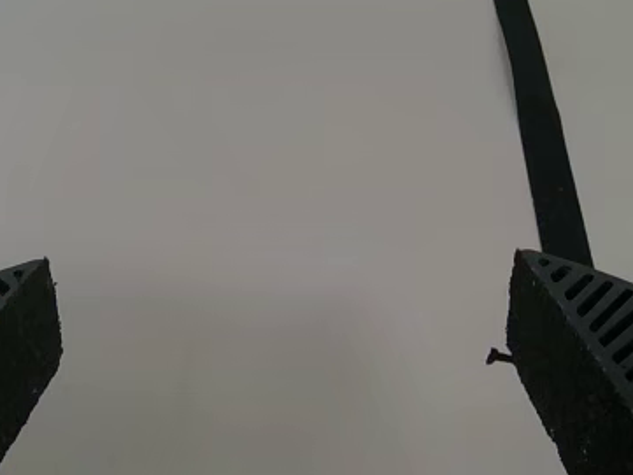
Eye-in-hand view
Query: Depth of the point at column 309, row 188 from the viewer (cm)? Answer in a sentence.
Result: The camera is separated from the point at column 309, row 188 by 36.6 centimeters.
Query: Give the depth of the point at column 439, row 319 relative to the camera. [cm] Answer in a sentence.
Result: The point at column 439, row 319 is at a depth of 31.3 centimeters.
Query: The point at column 455, row 361 is how far from the camera (cm)? Answer in a sentence.
Result: Seen from the camera, the point at column 455, row 361 lies at a depth of 29.8 centimeters.
Query: Give me the range from the camera to the point at column 367, row 212. [cm] Answer in a sentence.
Result: Seen from the camera, the point at column 367, row 212 lies at a depth of 35.5 centimeters.
Query: In this picture, how far from the camera is the point at column 65, row 426 (cm)? Answer in a sentence.
Result: Seen from the camera, the point at column 65, row 426 lies at a depth of 28.0 centimeters.
Query: What distance separates the point at column 64, row 167 from the camera (cm)? Answer in a sentence.
Result: The picture puts the point at column 64, row 167 at a depth of 37.8 centimeters.
Query: Compute the depth of the point at column 65, row 300 in camera coordinates. [cm] Answer in a sentence.
Result: From the viewpoint of this photo, the point at column 65, row 300 is 32.1 centimeters away.
Query: Between the point at column 65, row 426 and the point at column 309, row 188, how far is it (cm)? Answer in a sentence.
Result: The segment joining the point at column 309, row 188 and the point at column 65, row 426 has a length of 16.7 centimeters.
